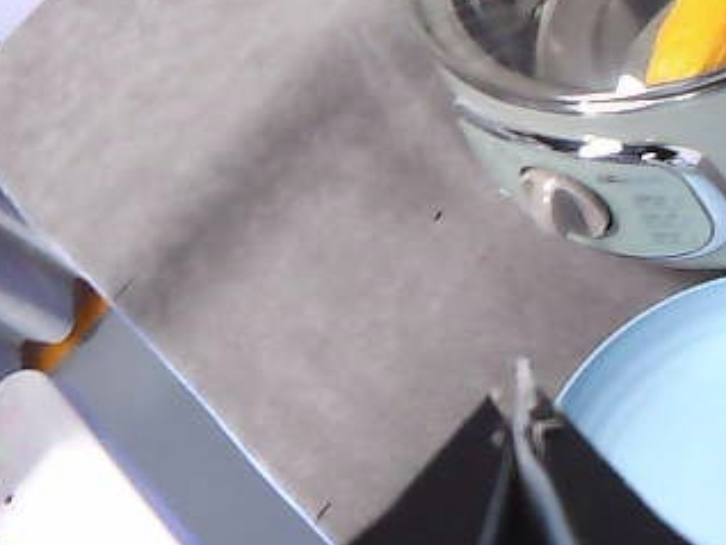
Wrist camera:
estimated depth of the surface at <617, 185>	14.3 inches
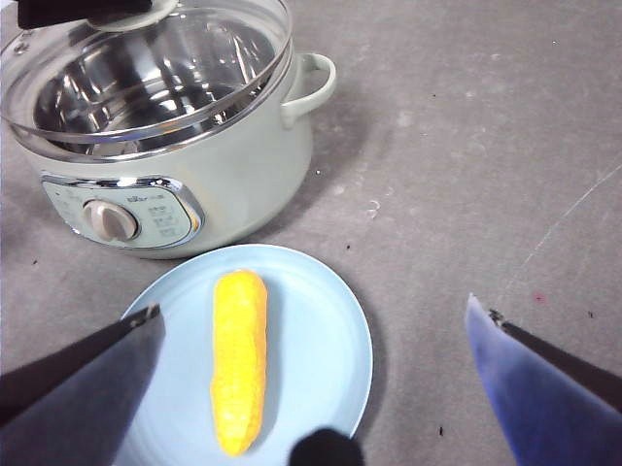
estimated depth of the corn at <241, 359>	11.9 inches
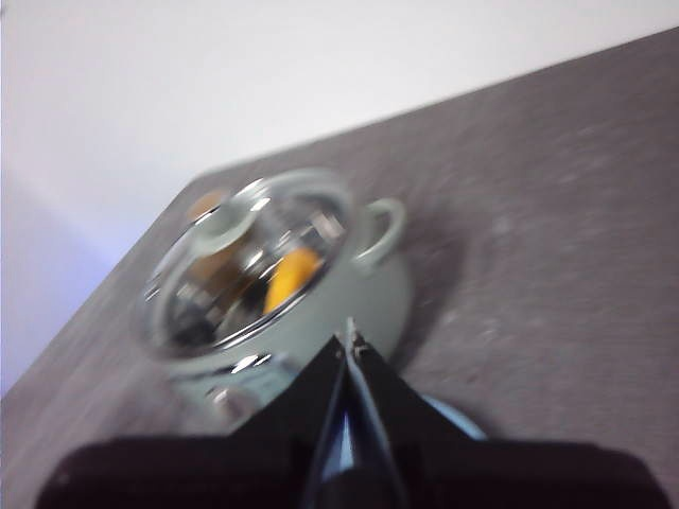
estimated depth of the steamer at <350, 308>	15.0 inches
